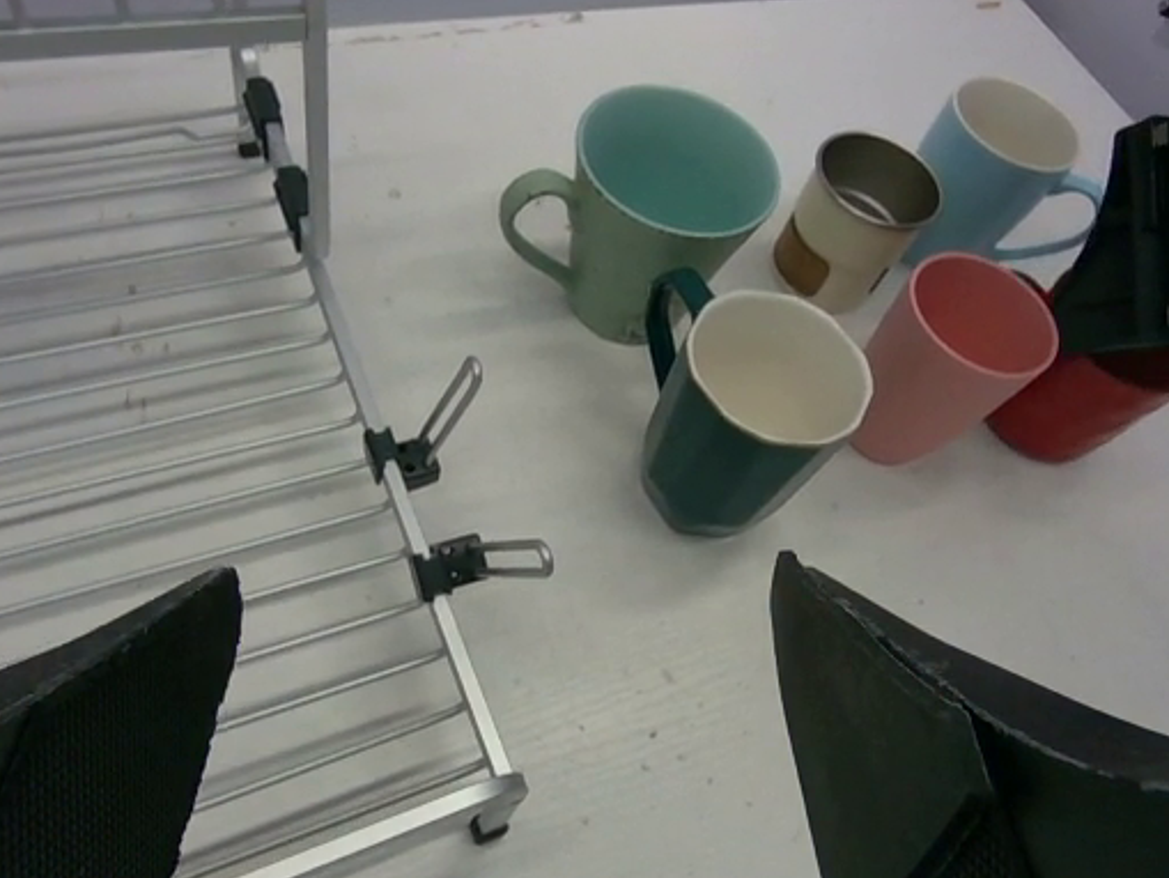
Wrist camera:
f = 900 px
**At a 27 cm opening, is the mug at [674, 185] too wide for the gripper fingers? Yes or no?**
No

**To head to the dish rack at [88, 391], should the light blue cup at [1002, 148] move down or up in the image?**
Down

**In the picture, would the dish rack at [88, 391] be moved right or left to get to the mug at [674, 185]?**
Right

